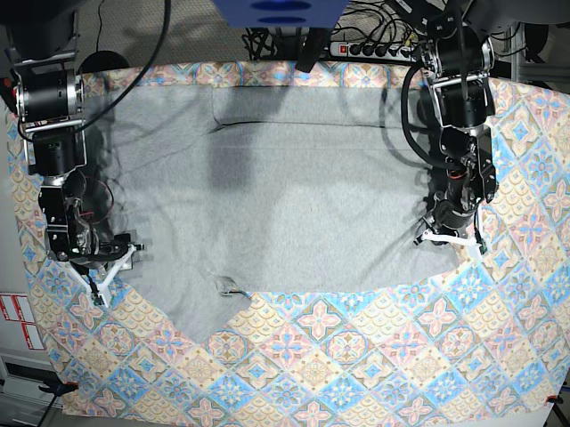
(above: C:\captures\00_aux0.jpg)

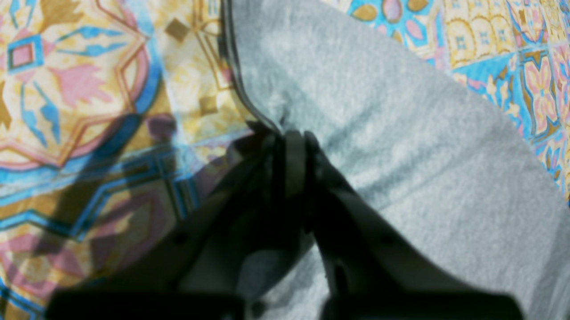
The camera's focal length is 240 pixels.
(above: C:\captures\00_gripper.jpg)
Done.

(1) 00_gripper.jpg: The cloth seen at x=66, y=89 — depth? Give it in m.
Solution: The picture puts the cloth seen at x=66, y=89 at a depth of 0.085 m.
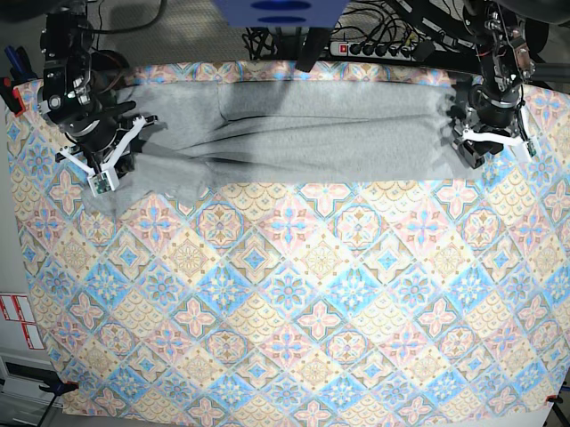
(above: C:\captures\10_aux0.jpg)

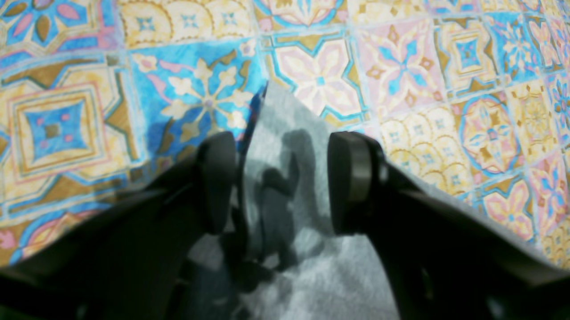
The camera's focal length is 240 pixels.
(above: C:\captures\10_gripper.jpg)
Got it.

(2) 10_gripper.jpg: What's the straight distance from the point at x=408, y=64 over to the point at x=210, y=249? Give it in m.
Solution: The 3D distance between the point at x=408, y=64 and the point at x=210, y=249 comes to 0.231 m.
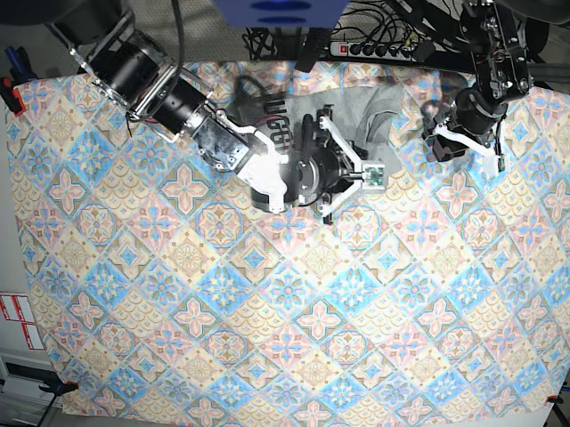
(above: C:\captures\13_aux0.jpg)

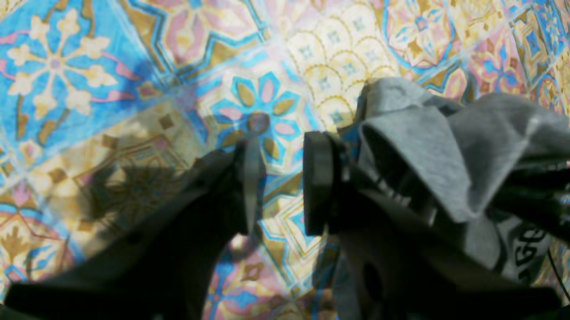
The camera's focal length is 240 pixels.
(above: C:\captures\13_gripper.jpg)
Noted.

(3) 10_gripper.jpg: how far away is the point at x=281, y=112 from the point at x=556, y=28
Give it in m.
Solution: A straight line from the point at x=556, y=28 to the point at x=281, y=112 would be 0.427 m long.
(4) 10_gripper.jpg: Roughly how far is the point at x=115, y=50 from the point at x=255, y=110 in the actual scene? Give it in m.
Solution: A string stretched from the point at x=115, y=50 to the point at x=255, y=110 would measure 0.097 m.
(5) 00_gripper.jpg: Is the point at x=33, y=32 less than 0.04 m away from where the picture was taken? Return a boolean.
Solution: False
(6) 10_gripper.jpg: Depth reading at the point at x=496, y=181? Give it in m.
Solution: The depth of the point at x=496, y=181 is 0.247 m.
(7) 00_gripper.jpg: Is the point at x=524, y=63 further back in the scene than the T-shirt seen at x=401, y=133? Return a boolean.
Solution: True
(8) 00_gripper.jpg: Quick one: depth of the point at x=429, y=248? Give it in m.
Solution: The depth of the point at x=429, y=248 is 0.164 m.
